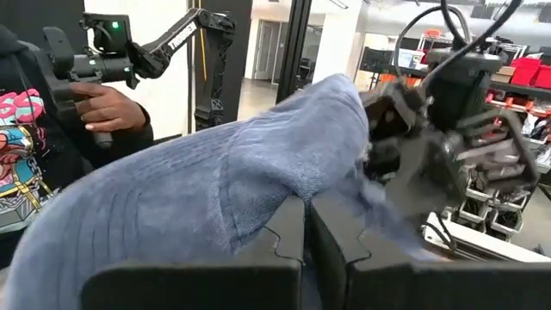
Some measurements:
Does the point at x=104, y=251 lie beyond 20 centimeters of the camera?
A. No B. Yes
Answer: A
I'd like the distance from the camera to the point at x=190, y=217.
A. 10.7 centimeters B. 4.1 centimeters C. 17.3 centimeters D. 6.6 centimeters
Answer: A
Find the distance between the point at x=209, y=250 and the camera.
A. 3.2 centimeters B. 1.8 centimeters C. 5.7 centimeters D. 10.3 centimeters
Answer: D
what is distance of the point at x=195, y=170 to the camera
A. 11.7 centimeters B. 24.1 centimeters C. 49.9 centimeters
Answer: A
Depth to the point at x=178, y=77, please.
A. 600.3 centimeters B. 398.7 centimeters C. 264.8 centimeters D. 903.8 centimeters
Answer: C
